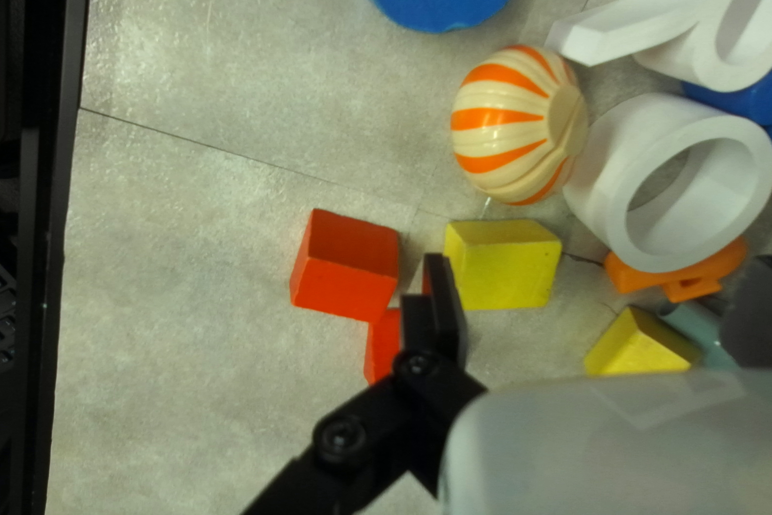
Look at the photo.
Any idea how wide the striped ball is in centimeters?

My estimate is 4.8 cm.

From this vantage point, how far off is the striped ball in centimeters?

16.6 cm or so.

what is distance of the yellow block to the camera
I need it in centimeters.

Maybe 20.7 cm.

